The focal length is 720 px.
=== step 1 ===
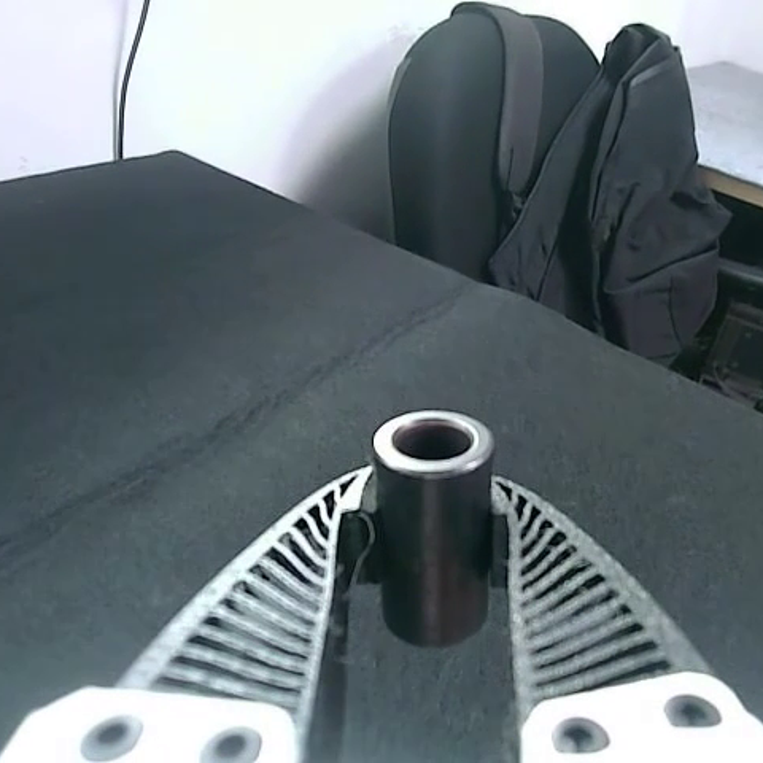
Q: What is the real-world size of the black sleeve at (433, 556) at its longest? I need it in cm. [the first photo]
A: 4.1 cm.
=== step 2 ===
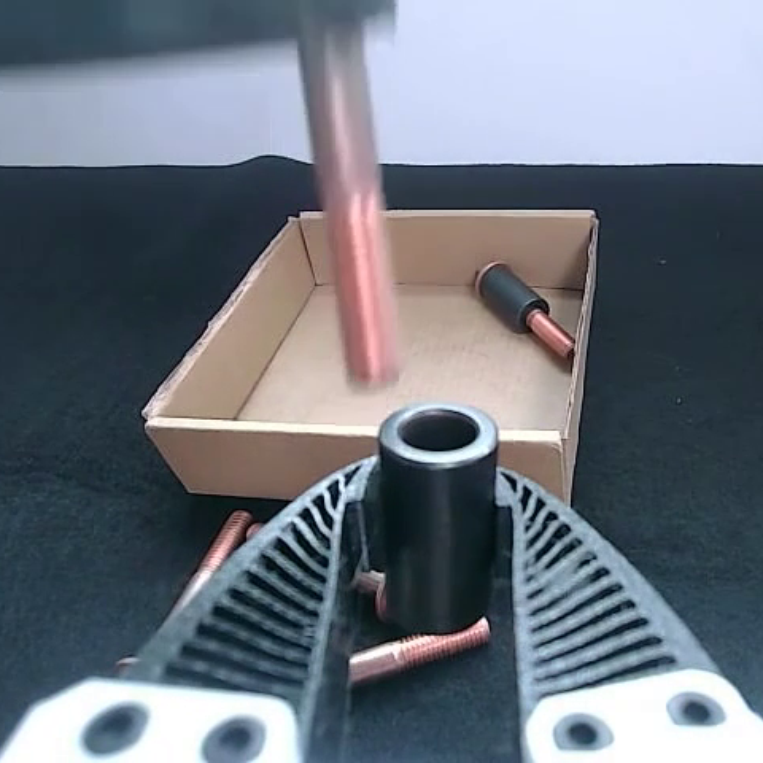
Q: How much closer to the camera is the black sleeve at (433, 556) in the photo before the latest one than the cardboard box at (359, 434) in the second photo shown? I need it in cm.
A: 12.9 cm.
